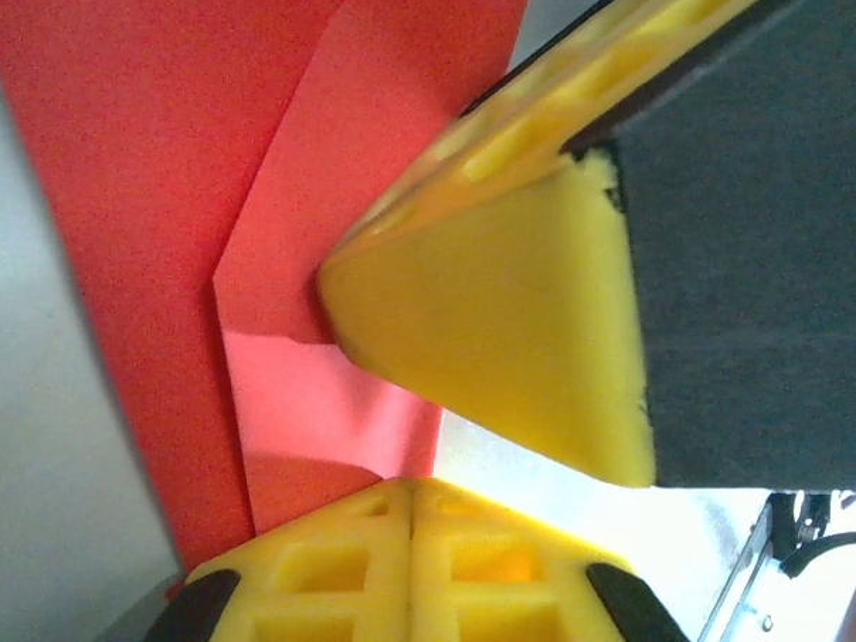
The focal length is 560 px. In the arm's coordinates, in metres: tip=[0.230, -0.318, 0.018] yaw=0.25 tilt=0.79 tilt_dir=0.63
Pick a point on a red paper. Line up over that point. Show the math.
Red paper: at (417, 43)
Going straight down, the gripper lands at: (400, 501)
Gap right in the picture: about 0.001 m
Gap up in the picture: about 0.074 m
Picture right, in the arm's axes = (cos(yaw), sin(yaw)) = (cos(0.25), sin(0.25)) = (0.969, 0.247)
Picture up, in the arm's axes = (-sin(yaw), cos(yaw)) = (-0.247, 0.969)
Move = gap right * picture right + gap up * picture up = 0.001 * (0.969, 0.247) + 0.074 * (-0.247, 0.969) = (-0.017, 0.072) m
New position = tip + move = (0.230, -0.318) + (-0.017, 0.072) = (0.213, -0.246) m
Distance to move = sqrt((-0.017)^2 + 0.072^2) = 0.074 m
Lined up before the move (within 0.02 m)? 0.074 >= 0.02, so no
